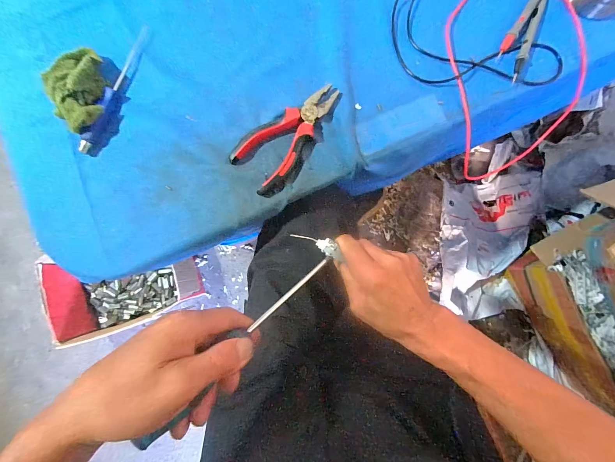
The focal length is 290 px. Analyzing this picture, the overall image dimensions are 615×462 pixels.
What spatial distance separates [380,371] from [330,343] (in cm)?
6.9

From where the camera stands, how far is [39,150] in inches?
15.49

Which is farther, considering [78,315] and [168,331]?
[78,315]

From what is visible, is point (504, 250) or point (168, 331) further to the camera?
point (504, 250)

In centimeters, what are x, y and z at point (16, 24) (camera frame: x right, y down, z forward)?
(-41.4, -29.4, 41.8)

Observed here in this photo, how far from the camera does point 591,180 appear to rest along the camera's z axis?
2.633ft

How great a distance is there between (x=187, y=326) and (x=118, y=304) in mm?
944

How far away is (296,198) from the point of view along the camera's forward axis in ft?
1.23

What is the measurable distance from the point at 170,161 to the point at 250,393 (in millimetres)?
316

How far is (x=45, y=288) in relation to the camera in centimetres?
85.1

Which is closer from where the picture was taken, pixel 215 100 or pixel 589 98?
pixel 215 100

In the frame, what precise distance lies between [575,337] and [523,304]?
0.631ft

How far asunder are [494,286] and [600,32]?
0.68 m

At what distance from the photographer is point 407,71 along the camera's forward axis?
0.38 metres

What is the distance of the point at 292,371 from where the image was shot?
0.37 meters

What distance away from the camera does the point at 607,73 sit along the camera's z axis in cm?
58.7

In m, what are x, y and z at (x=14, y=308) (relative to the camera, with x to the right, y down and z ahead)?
(-1.102, 0.290, 1.106)

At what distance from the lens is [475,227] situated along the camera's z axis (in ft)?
3.06

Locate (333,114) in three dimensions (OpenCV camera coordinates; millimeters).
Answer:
(34, -151, 379)

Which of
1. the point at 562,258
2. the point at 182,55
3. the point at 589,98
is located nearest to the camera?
the point at 182,55

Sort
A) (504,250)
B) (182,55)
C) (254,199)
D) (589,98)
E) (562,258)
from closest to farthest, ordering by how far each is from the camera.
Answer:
(254,199), (182,55), (589,98), (562,258), (504,250)

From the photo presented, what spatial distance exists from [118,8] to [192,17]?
0.12m

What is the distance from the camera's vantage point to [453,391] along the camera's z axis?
0.32m
